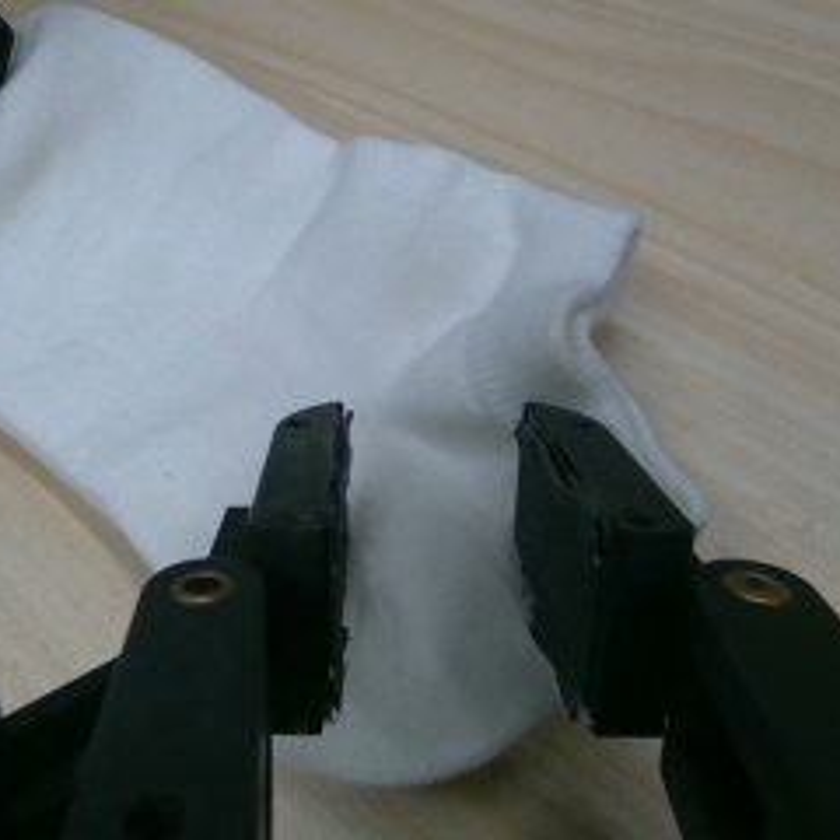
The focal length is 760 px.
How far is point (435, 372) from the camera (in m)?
0.10
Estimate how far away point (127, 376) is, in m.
0.13
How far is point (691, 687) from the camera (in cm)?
6.6
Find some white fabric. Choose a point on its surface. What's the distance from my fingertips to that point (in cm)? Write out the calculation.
Where the fingertips would meet: at (426, 463), depth ~ 11.2 cm
White fabric: at (183, 271), depth ~ 13.5 cm
Ahead = object depth - fingertip depth = 13.5 - 11.2 = 2.3 cm
Right of the fingertips ~ -4.1 cm
Down from the fingertips ~ -3.3 cm
Distance = sqrt(ahead**2 + right**2 + down**2) = sqrt(2.3**2 + (-4.1)**2 + (-3.3)**2) = 5.7 cm
